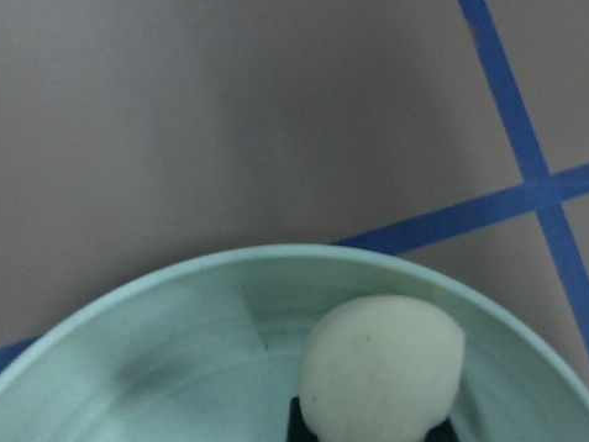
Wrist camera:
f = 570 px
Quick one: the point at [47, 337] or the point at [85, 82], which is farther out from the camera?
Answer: the point at [85, 82]
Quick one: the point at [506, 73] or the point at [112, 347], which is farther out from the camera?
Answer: the point at [506, 73]
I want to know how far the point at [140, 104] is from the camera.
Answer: 18.3 cm
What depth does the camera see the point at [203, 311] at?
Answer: 16.0 cm
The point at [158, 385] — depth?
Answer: 16.4 cm
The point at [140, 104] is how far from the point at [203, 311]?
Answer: 7.0 cm
